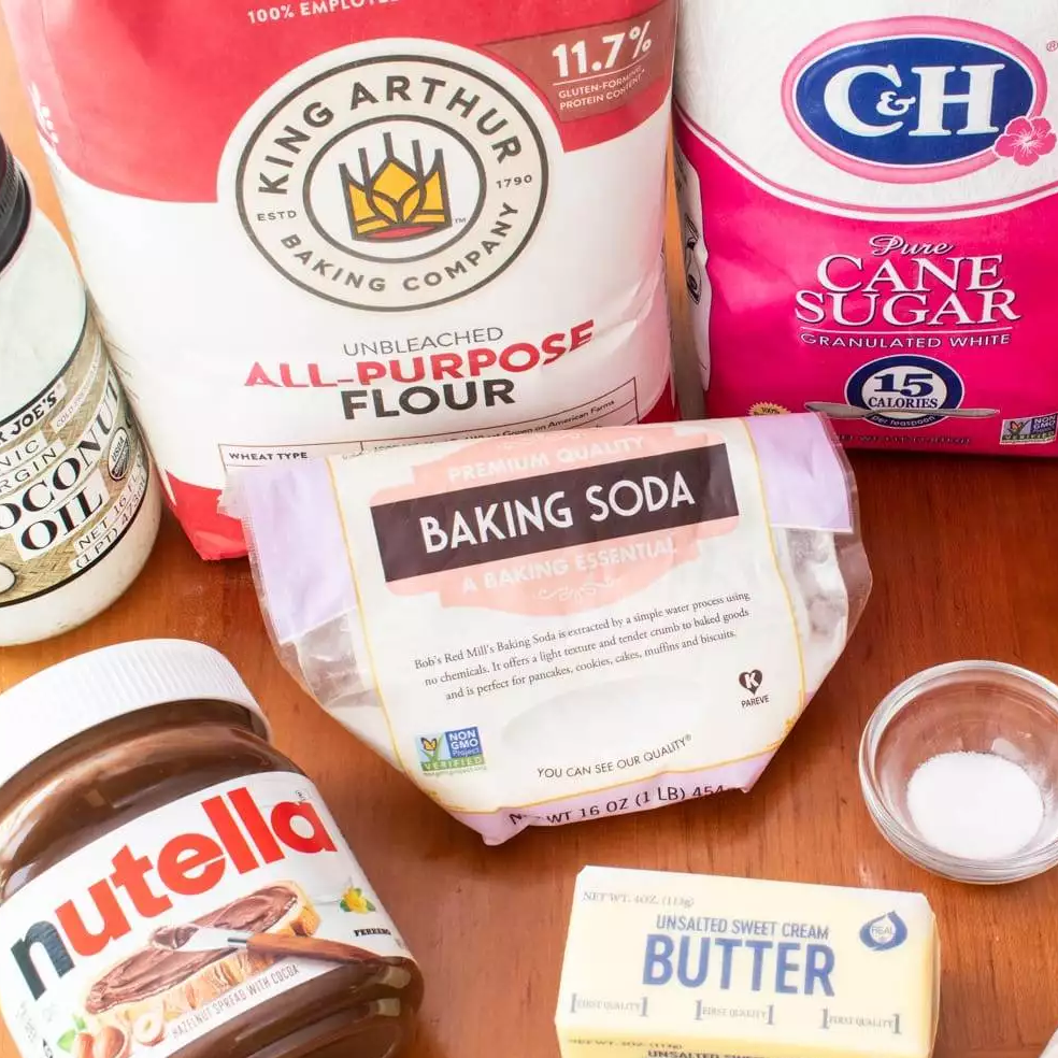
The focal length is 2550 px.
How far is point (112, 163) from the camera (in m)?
0.575
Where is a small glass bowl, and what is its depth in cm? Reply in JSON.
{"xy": [985, 730], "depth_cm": 65.1}
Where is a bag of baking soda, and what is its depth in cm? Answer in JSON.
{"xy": [563, 605], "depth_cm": 61.0}
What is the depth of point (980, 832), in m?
0.624
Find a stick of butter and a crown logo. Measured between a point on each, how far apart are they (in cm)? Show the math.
Stick of butter: pixel (747, 988), depth ≈ 56.2 cm
Crown logo: pixel (397, 197), depth ≈ 58.9 cm
Offset across the image ≈ 19.6 cm
Depth offset = 58.9 - 56.2 = 2.7 cm
Straight-line distance = sqrt(offset across the image^2 + depth offset^2) = sqrt(19.6^2 + 2.7^2) = 19.8 cm
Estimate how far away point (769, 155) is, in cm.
62.3
